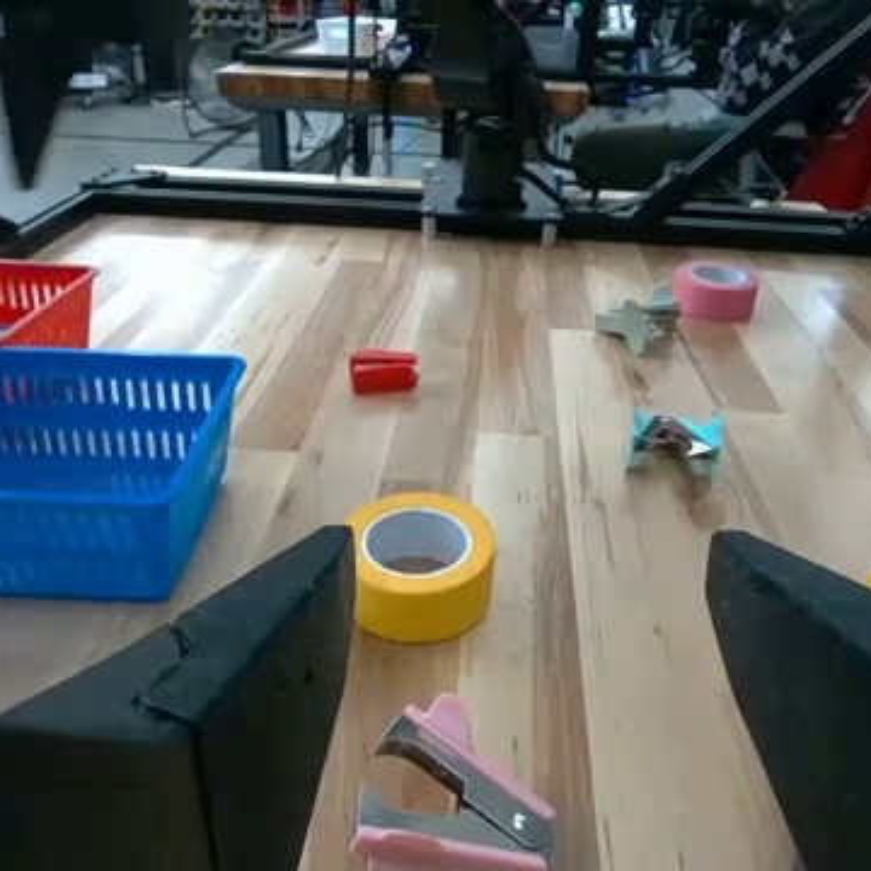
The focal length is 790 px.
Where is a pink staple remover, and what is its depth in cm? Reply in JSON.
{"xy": [494, 835], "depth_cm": 22.0}
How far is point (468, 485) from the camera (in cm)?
38.7
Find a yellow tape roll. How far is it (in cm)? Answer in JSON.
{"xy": [424, 535], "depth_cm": 32.0}
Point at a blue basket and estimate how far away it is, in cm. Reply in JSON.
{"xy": [6, 473], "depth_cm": 36.9}
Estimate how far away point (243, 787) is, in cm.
6.7
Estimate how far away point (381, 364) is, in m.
0.465
